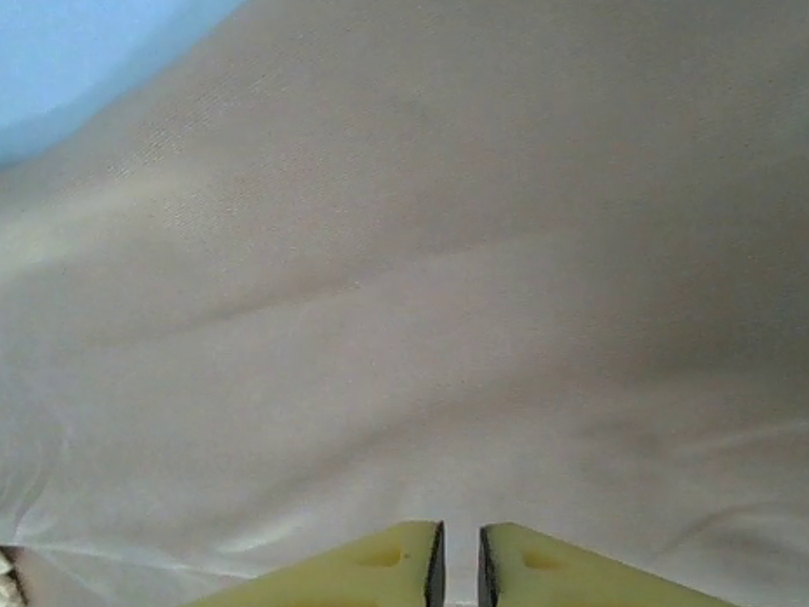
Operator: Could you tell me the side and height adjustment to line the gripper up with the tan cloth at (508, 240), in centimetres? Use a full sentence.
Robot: Aiming the tool tip at the tan cloth at (508, 240) without moving forward requires 0.7 cm to the right and 3.4 cm up.
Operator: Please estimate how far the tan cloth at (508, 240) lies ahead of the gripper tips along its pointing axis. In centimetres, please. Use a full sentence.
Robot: For the fingertips to be even with the tan cloth at (508, 240), the arm must advance 3.2 cm.
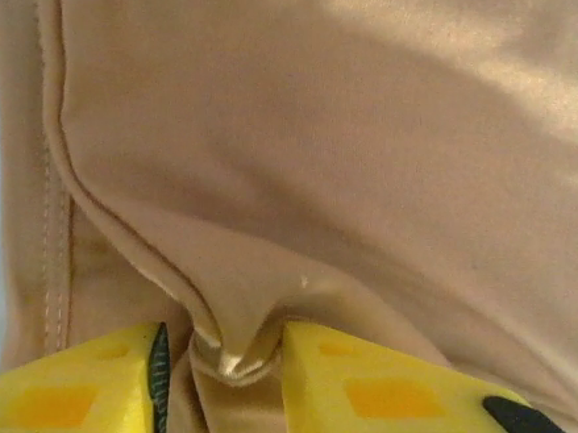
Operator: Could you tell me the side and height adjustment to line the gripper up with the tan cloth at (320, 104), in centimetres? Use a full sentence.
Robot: Aiming the tool tip at the tan cloth at (320, 104) without moving forward requires 1.8 cm to the right and 3.9 cm up.
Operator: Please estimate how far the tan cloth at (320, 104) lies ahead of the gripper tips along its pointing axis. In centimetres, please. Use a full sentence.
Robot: For the fingertips to be even with the tan cloth at (320, 104), the arm must advance 2.2 cm.
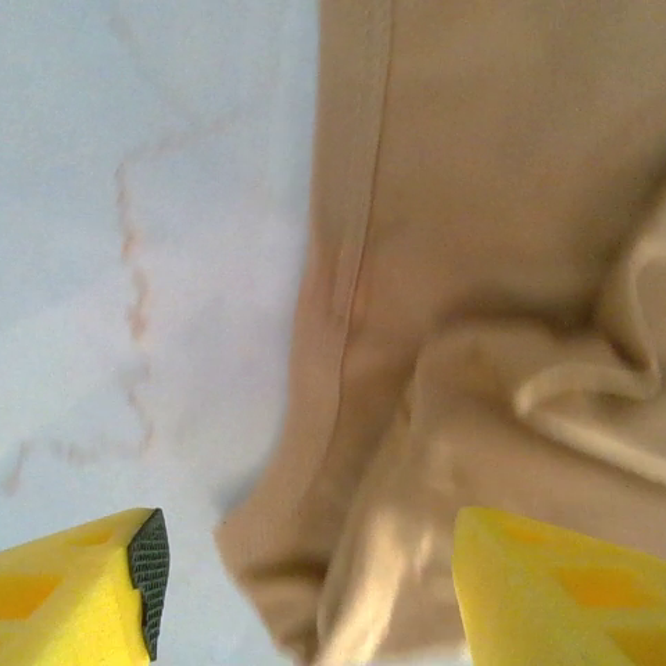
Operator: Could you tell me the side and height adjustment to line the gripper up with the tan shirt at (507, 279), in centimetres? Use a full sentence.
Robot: Aiming the tool tip at the tan shirt at (507, 279) without moving forward requires 4.3 cm to the right and 3.1 cm up.
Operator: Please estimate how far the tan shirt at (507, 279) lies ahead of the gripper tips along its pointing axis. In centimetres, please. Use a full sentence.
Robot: For the fingertips to be even with the tan shirt at (507, 279), the arm must advance 4.2 cm.
